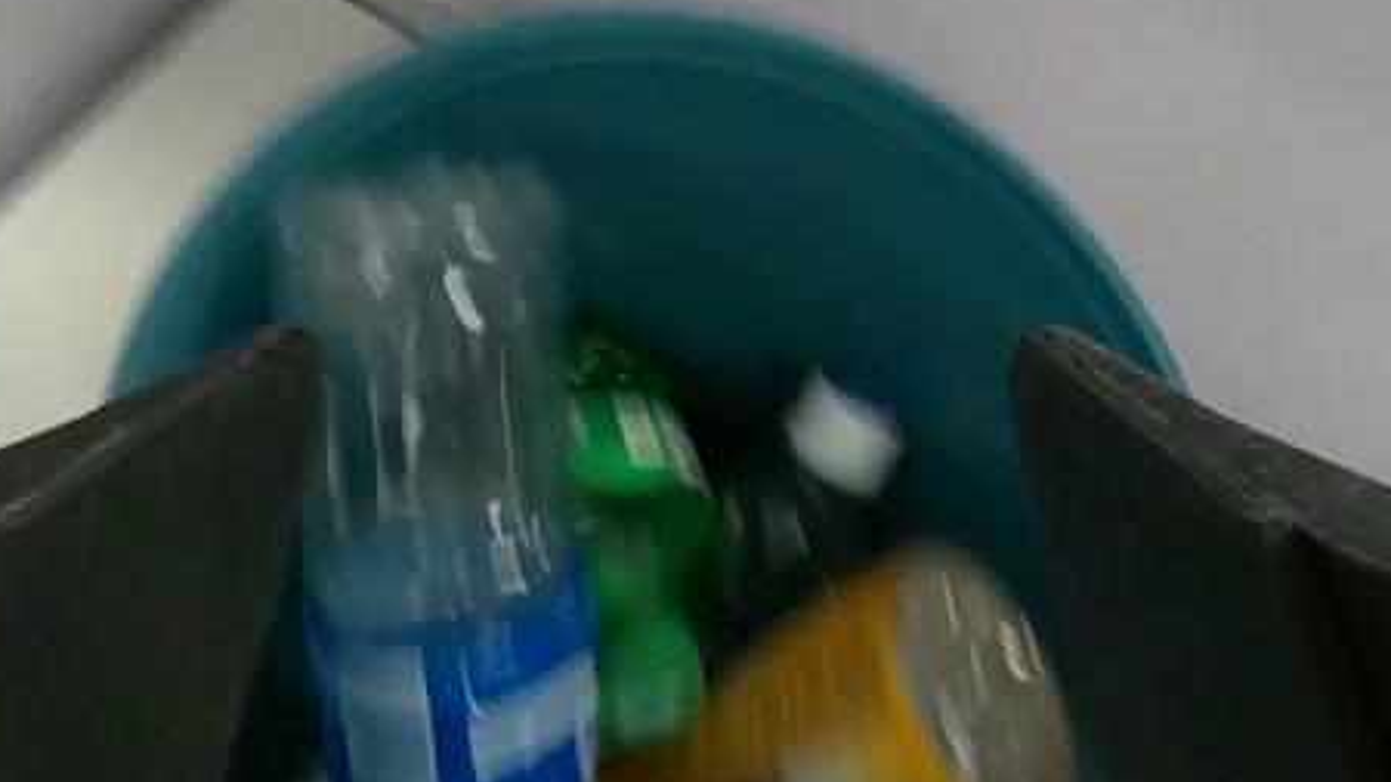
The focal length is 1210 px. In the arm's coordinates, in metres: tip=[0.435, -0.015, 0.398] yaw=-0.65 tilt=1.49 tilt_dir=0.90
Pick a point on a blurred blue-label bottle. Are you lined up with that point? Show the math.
Blurred blue-label bottle: pixel (443, 635)
Spot straight below the gripper: (476, 639)
Offset right in the image ≈ -0.006 m
Offset up in the image ≈ 0.000 m
Image right, in the arm's axes = (cos(yaw), sin(yaw)) = (cos(-0.65), sin(-0.65)) = (0.796, -0.605)
Image up, in the arm's axes = (-sin(yaw), cos(yaw)) = (0.605, 0.796)
Move = offset right × image right + offset up × image up = -0.006 × (0.796, -0.605) + 0.000 × (0.605, 0.796) = (-0.005, 0.004) m
Goal = tip + move = (0.435, -0.015) + (-0.005, 0.004) = (0.430, -0.011) m
Length of the move = √((-0.005)² + 0.004²) = 0.006 m
Lined up (within 0.02 m)? 0.006 < 0.02, so yes
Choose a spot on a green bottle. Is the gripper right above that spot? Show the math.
Green bottle: pixel (632, 542)
Spot straight below the gripper: (476, 639)
Offset right in the image ≈ 0.050 m
Offset up in the image ≈ 0.047 m
Image right, in the arm's axes = (cos(yaw), sin(yaw)) = (cos(-0.65), sin(-0.65)) = (0.796, -0.605)
Image up, in the arm's axes = (-sin(yaw), cos(yaw)) = (0.605, 0.796)
Move = offset right × image right + offset up × image up = 0.050 × (0.796, -0.605) + 0.047 × (0.605, 0.796) = (0.068, 0.007) m
Goal = tip + move = (0.435, -0.015) + (0.068, 0.007) = (0.503, -0.008) m
Length of the move = √(0.068² + 0.007²) = 0.068 m
Lined up (within 0.02 m)? 0.068 ≥ 0.02, so no
